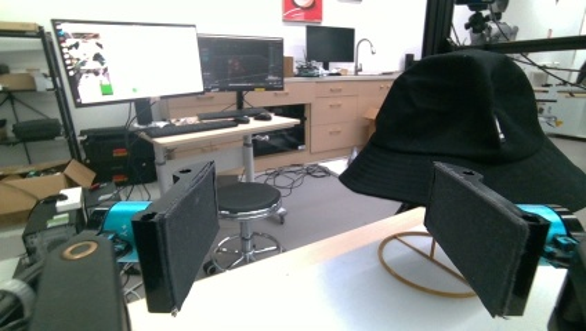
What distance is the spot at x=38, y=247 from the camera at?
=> 115.1 centimeters
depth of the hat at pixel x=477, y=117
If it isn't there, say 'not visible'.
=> 32.5 centimeters
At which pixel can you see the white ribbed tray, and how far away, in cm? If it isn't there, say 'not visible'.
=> not visible
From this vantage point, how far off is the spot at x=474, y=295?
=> 38.2 centimeters
